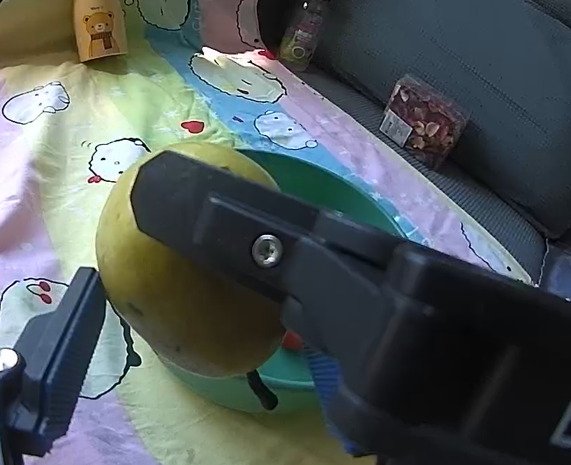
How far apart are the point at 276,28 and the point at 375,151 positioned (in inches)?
12.91

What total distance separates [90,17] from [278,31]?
388mm

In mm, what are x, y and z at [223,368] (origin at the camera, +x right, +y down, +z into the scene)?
(-14, 34, 103)

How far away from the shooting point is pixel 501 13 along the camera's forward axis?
60.8 cm

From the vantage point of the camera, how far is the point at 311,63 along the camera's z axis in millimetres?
768

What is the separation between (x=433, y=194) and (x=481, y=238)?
0.09 m

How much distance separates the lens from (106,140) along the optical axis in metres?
0.39

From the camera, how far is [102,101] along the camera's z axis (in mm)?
429

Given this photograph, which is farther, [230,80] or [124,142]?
[230,80]

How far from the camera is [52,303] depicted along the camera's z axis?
0.25 meters

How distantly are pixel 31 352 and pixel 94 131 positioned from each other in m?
0.37

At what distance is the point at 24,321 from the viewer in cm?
21.5

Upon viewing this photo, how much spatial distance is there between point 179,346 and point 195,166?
0.04m

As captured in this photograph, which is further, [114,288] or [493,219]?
[493,219]

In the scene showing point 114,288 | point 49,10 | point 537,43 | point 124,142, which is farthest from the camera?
point 537,43

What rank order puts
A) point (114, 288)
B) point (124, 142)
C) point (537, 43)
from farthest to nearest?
point (537, 43) > point (124, 142) > point (114, 288)

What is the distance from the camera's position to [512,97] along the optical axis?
59.1 centimetres

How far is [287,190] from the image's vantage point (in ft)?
1.16

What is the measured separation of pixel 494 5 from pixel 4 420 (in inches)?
32.11

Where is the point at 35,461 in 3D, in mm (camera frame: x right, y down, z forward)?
(-122, 128, 175)

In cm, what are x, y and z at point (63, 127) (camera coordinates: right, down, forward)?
(-21.6, -10.0, 36.9)

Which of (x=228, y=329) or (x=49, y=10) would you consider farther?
(x=49, y=10)

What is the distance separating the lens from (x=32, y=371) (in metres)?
0.07
